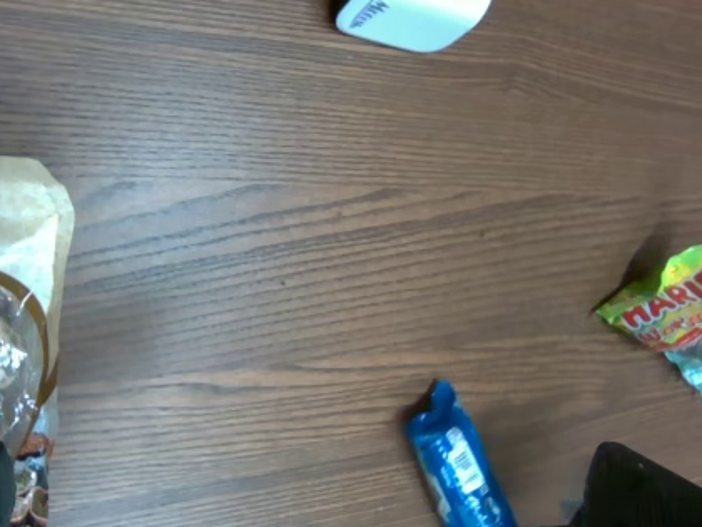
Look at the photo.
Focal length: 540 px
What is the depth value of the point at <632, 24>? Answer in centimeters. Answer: I'd say 51.8 cm.
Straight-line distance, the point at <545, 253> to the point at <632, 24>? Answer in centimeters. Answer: Estimated: 22.7 cm.
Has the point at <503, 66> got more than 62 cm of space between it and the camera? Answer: no
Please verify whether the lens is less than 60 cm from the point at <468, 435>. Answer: yes
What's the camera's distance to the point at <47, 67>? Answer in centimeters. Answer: I'd estimate 28.6 cm.
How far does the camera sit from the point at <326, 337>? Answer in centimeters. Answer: Somewhere near 37.6 cm.
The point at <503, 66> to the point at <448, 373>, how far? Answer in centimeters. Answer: My estimate is 24.5 cm.
